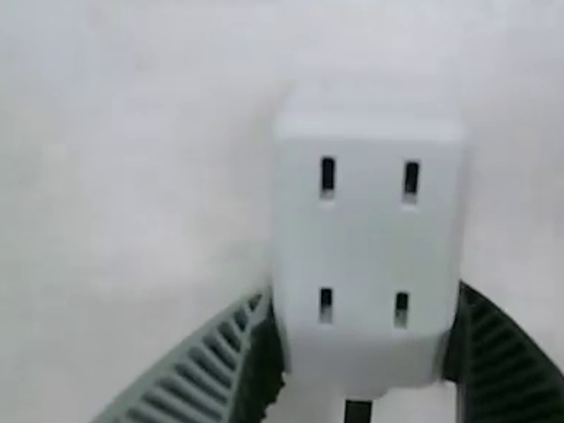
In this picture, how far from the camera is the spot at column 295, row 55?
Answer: 11.3 cm, roughly.
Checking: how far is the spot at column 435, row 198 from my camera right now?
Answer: The camera is 9.6 cm from the spot at column 435, row 198.
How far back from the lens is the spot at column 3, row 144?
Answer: Depth: 12.6 cm.
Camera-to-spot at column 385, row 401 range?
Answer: Close to 13.9 cm.
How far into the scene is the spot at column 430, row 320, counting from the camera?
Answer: It's 10.5 cm away.
